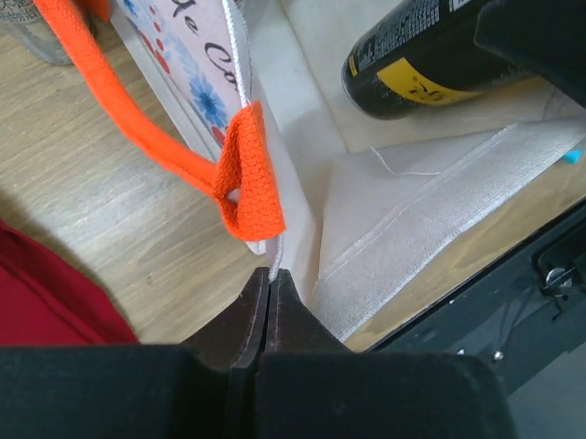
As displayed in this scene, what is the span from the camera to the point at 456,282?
0.387 m

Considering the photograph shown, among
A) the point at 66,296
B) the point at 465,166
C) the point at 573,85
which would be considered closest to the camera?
the point at 573,85

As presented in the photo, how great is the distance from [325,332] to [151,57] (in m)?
0.296

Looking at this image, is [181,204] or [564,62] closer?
[564,62]

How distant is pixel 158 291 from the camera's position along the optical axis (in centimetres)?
32.9

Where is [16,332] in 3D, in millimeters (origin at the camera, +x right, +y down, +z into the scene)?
(-197, 81, 275)

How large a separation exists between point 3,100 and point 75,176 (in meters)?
0.076

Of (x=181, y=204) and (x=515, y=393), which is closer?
(x=181, y=204)

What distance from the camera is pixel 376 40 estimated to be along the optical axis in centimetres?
21.2

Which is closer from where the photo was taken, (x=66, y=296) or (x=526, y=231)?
(x=66, y=296)

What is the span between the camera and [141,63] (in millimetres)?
314

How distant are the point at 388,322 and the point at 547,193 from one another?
0.213m

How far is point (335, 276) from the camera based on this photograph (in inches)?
5.88

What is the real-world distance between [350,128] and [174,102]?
0.149m

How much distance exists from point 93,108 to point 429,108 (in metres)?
0.255

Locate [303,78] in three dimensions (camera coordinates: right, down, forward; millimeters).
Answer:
(9, -123, 344)

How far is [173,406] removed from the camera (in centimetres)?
3.6

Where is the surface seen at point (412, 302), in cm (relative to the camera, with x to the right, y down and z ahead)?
(11.5, 8.0, 37.8)

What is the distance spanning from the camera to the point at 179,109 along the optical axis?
322 millimetres

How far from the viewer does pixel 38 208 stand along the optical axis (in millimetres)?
308

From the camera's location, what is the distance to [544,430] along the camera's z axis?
0.413m

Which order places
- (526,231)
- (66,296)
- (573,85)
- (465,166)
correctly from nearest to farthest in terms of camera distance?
(573,85) → (465,166) → (66,296) → (526,231)

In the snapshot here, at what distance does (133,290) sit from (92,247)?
0.159 feet
